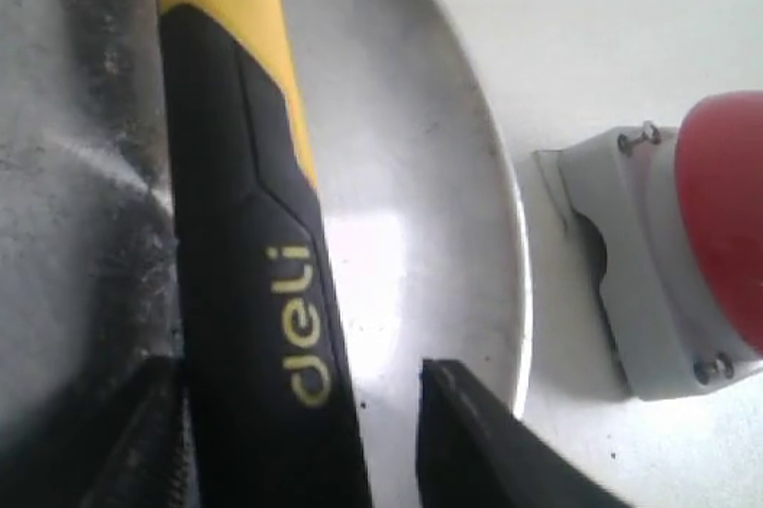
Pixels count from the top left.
Query: If this photo were cut into a left photo and a right photo, which one, right or left, would the red button at pixel (721, 151) mostly fit into?
Result: right
Query: If the camera swivels sideways, in which direction, right or left, does the red button at pixel (721, 151) get centred before it is lost?
Result: right
